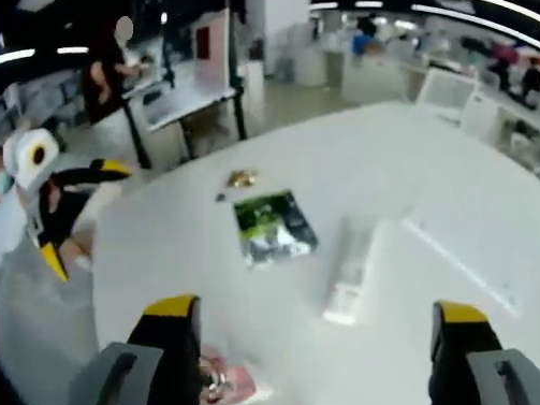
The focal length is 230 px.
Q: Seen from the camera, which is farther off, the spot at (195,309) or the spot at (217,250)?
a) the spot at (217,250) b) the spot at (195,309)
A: a
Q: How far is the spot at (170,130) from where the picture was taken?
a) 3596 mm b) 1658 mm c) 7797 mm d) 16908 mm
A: b
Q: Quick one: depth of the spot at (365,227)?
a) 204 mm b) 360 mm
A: b
